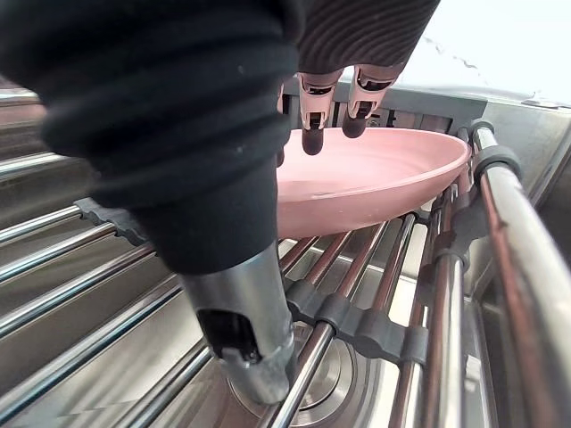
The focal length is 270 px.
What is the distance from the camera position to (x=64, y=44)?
3.3 cm

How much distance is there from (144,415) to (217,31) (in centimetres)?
9.1

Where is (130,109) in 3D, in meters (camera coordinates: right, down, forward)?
(-0.020, -0.016, 0.037)

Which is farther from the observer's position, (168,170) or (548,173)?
(548,173)

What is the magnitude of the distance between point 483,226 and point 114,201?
0.099m

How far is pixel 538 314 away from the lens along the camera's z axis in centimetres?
4.9

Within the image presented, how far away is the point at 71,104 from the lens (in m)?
0.037

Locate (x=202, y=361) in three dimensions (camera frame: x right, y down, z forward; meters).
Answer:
(-0.026, 0.048, 0.093)

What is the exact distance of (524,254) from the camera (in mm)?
55

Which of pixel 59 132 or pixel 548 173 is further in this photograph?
pixel 548 173

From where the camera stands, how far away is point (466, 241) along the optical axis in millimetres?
91

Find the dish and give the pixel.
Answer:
(384, 179)

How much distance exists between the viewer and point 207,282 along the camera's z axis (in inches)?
2.07

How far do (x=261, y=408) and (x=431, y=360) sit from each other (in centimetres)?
8.3

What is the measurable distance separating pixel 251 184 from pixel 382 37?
0.047 metres

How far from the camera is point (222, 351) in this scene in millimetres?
61

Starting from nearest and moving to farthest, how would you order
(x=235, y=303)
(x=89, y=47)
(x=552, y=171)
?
(x=89, y=47) → (x=235, y=303) → (x=552, y=171)

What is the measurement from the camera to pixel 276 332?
0.198 ft
